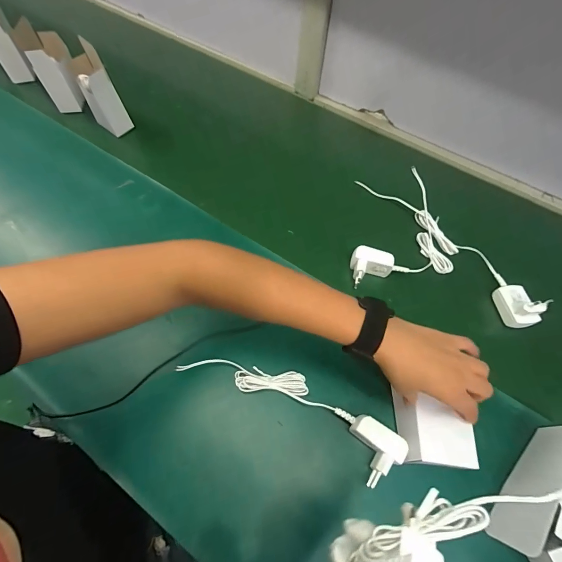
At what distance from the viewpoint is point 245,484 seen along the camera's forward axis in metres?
0.37

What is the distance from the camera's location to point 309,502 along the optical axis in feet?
1.15

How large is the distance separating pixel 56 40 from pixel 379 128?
0.66m

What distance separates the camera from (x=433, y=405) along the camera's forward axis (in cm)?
35.1

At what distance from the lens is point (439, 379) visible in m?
0.30

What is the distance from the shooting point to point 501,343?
2.205ft

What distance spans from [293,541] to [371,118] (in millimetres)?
742

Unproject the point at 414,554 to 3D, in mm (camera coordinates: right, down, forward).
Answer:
(81, 166, 190)

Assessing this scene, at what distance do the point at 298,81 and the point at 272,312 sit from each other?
25.86 inches

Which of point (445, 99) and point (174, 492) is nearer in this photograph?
point (174, 492)

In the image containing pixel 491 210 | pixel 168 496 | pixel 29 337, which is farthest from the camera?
pixel 491 210

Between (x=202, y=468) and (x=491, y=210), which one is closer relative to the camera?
(x=202, y=468)

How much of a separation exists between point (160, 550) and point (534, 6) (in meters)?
0.91

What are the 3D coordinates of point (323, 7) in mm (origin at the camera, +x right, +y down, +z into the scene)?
(81, -516, 591)

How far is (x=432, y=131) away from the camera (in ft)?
2.13

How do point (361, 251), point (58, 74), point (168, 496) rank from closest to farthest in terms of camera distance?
point (168, 496) → point (361, 251) → point (58, 74)

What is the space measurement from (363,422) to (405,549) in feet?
0.51

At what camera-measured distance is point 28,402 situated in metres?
0.39

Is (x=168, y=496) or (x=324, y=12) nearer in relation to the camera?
(x=168, y=496)

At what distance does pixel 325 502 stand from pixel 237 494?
0.329ft

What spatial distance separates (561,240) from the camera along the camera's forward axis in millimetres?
641

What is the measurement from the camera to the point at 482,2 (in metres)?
0.47

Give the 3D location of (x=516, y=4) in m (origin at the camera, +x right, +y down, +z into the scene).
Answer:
(0.344, -0.405, 0.458)
